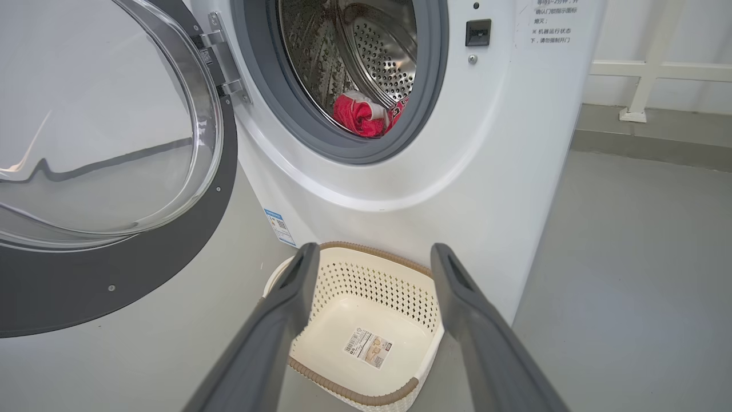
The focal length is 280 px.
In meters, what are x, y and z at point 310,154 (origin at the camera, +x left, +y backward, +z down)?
(0.100, -0.499, -0.135)

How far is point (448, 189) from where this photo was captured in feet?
1.175

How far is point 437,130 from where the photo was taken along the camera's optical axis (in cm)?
33.9

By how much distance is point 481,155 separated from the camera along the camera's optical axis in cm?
30.7

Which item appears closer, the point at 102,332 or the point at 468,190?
the point at 468,190

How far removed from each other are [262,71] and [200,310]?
1.827ft

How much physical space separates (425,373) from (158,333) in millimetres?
633

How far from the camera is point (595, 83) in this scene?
966mm

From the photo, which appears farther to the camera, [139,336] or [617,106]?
[617,106]

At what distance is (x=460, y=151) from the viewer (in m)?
0.332

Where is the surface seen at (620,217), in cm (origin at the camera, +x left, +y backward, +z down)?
(-63.6, -68.5, -3.4)

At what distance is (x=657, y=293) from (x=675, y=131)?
0.655m

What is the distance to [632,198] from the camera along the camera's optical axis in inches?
28.62

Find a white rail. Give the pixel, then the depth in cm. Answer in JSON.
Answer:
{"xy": [646, 74], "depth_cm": 82.4}

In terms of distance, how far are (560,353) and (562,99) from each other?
0.430 metres

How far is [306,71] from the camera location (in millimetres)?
516

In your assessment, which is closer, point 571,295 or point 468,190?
point 468,190

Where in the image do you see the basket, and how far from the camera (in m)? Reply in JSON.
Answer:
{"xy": [372, 286], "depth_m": 0.579}

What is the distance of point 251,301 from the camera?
0.670 metres
